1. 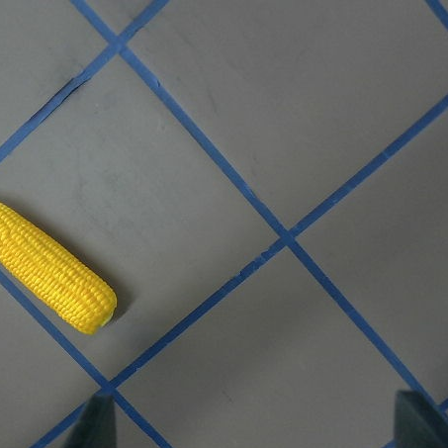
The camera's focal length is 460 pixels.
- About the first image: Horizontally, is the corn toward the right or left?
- left
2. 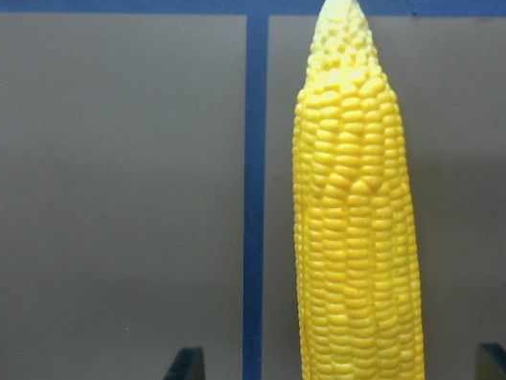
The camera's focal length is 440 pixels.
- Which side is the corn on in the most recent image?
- right
